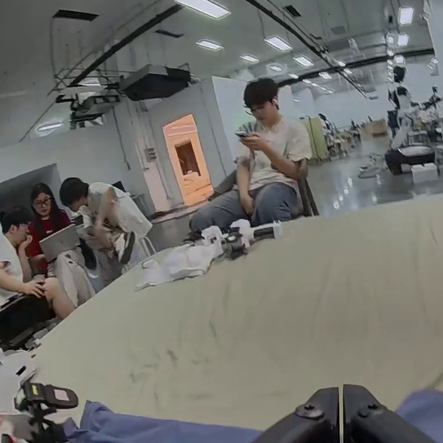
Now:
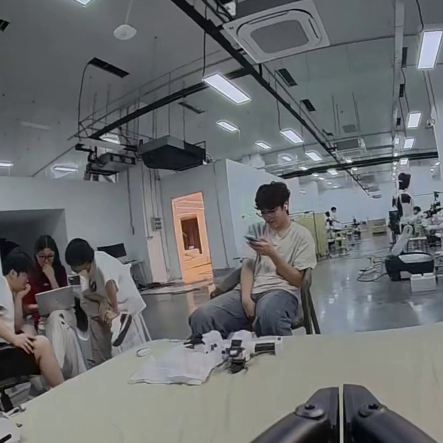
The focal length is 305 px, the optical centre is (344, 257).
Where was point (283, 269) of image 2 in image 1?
[279, 162]
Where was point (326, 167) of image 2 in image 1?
[318, 71]
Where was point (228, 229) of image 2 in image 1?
[223, 145]
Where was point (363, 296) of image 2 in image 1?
[365, 192]
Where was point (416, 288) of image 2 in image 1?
[418, 179]
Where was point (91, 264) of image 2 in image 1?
[88, 196]
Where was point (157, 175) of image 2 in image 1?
[144, 106]
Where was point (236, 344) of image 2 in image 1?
[234, 230]
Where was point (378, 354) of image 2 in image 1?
[375, 224]
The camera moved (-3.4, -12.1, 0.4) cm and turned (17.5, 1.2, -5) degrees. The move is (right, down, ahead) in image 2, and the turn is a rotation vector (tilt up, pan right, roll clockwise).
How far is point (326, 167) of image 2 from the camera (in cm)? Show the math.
Same point in image 1: (318, 71)
Lens distortion: too large to triangulate
Depth by eye: about 779.7 cm
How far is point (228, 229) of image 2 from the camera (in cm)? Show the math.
Same point in image 1: (223, 145)
Lens distortion: too large to triangulate
Depth by eye: about 717.0 cm
